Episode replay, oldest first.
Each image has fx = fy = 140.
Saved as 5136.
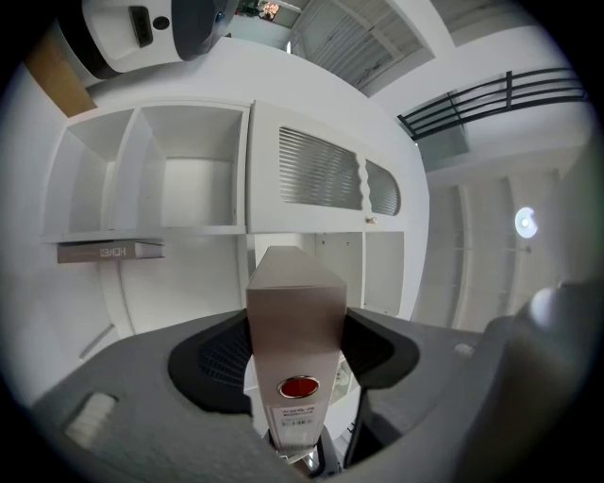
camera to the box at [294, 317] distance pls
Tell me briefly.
Roughly 7.7 centimetres from the viewpoint.

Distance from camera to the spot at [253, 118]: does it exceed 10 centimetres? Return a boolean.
True

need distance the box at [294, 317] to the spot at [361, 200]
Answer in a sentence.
It comes to 39.9 centimetres.

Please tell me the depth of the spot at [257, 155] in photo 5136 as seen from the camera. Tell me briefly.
Close to 24.6 centimetres.

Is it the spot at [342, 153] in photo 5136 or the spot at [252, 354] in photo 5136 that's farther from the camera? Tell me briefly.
The spot at [342, 153] in photo 5136, by depth.

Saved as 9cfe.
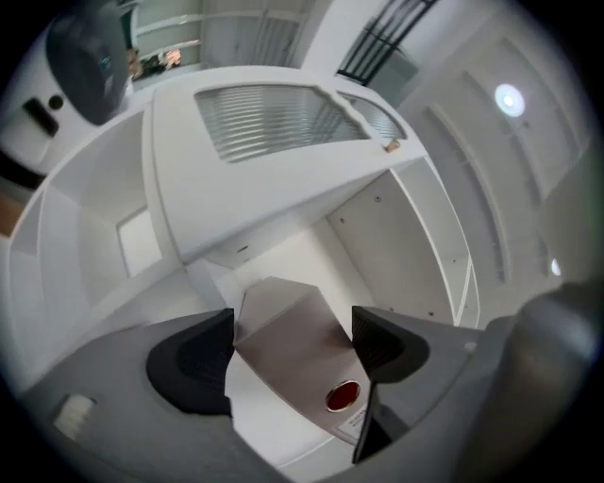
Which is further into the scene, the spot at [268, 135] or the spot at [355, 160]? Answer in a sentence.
That's the spot at [355, 160].

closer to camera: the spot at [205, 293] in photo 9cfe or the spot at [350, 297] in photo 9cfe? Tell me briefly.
Looks like the spot at [205, 293] in photo 9cfe.

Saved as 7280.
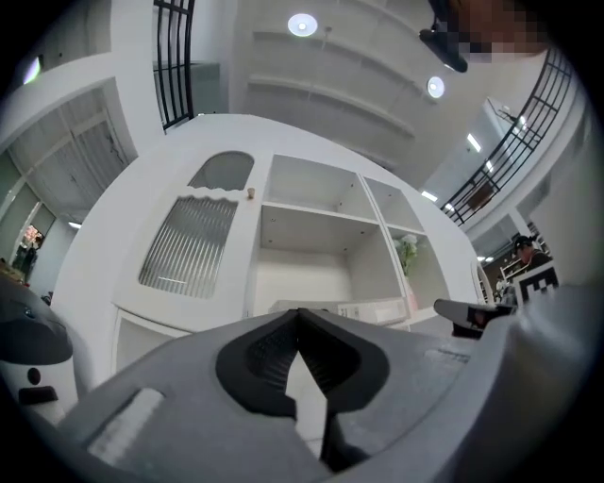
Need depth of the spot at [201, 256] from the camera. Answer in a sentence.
That's 26.2 centimetres.

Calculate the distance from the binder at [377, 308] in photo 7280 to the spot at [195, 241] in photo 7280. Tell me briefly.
Just about 43.1 centimetres.

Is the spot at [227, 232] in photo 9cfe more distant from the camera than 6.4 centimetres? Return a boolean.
True

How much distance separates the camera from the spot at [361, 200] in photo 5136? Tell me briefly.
Depth: 39.2 centimetres.

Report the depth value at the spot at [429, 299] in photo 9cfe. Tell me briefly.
Approximately 26.1 centimetres.

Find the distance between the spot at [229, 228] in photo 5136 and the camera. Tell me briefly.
23.9 centimetres or so.

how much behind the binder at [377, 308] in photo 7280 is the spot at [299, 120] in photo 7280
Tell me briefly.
Estimated 321.0 centimetres.

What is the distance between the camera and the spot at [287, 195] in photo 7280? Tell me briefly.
About 75.0 centimetres.

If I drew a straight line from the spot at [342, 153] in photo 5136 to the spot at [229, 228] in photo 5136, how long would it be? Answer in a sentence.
It's about 36.5 centimetres.

